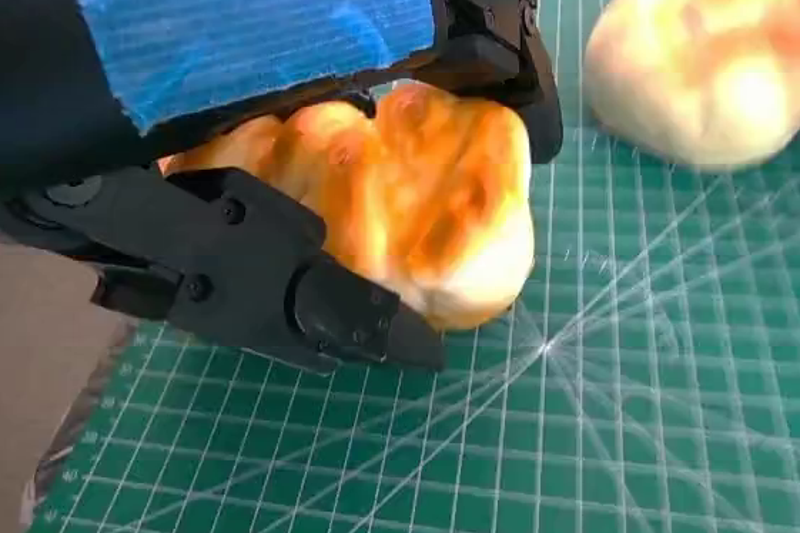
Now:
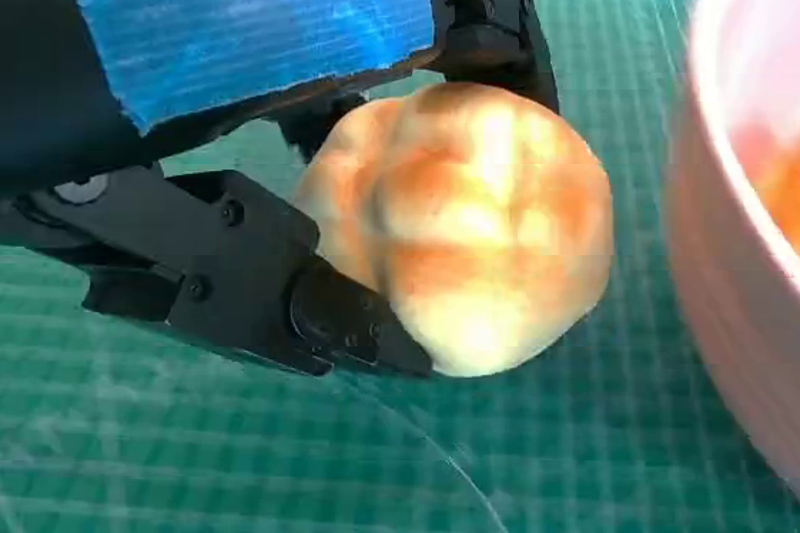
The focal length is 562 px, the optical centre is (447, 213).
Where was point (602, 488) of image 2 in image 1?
out of view
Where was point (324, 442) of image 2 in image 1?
[599, 172]
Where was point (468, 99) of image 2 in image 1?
moved
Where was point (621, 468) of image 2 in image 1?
out of view
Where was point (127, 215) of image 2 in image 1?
on the gripper
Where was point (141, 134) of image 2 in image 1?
on the gripper
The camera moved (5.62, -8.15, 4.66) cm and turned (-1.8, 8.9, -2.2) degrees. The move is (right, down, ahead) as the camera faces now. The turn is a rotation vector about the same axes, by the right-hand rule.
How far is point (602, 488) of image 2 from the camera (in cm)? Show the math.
In image 1: out of view, so can't triangulate
Depth by eye ≈ 14.8 cm
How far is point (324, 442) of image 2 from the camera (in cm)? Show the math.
In image 1: (599, 172)
Lens distortion: small
Without the rotation = (599, 172) rotated by (1.8, -8.9, 2.2) degrees = (510, 160)
Shift in y = 160 − 442 = -282 px
Pixels from centre = 160 − 213 = -53 px
Depth = (focal length × move down − pixels from centre × move ahead) / shift = (562 × (-8.15) − (-53) × 4.66) / (-282) = (-4580.3 − (-246.98)) / (-282) = -4333.32 / (-282) = 15.4 cm
